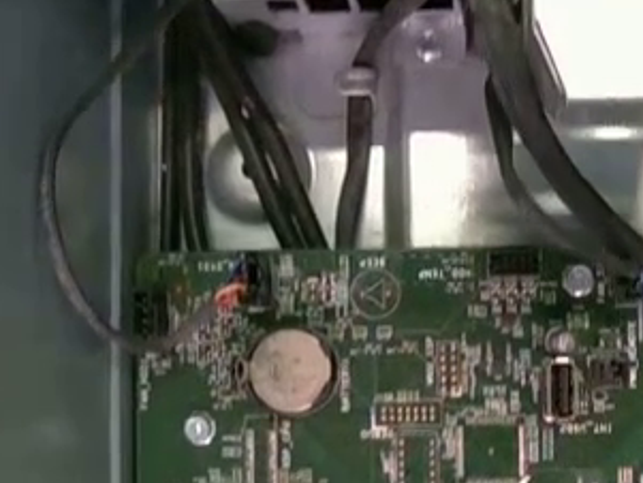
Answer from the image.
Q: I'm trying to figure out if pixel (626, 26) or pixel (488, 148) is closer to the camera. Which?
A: Pixel (626, 26)
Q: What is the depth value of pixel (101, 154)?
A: Approximately 215 millimeters
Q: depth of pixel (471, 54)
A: Approximately 233 millimeters
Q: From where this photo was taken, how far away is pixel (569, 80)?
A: Approximately 130 millimeters
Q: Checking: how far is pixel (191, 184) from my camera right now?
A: Approximately 241 millimeters
